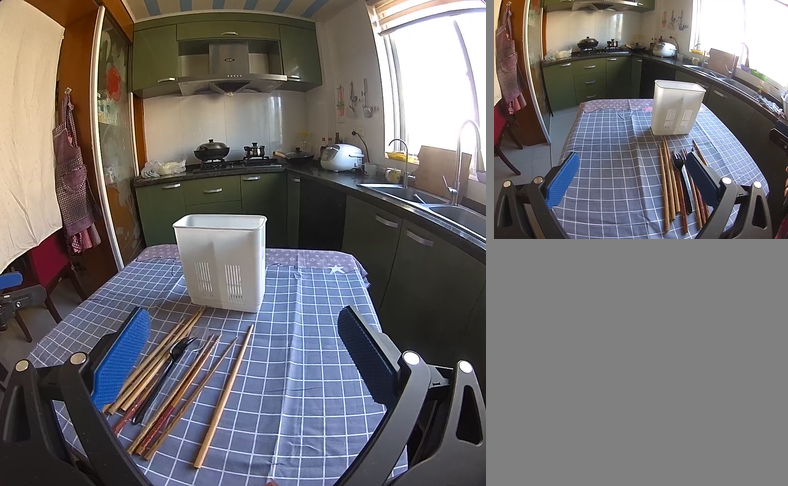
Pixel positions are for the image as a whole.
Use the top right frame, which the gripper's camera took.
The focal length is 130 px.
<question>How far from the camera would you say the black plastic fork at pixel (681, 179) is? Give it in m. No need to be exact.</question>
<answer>0.27 m</answer>
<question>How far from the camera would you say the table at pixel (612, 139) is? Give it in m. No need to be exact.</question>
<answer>0.37 m</answer>
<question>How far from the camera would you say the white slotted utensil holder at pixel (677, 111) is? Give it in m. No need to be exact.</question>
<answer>0.35 m</answer>
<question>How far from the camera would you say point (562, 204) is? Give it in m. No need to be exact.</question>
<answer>0.18 m</answer>
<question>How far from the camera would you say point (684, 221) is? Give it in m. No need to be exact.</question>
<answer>0.18 m</answer>
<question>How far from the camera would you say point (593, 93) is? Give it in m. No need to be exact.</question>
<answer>1.76 m</answer>
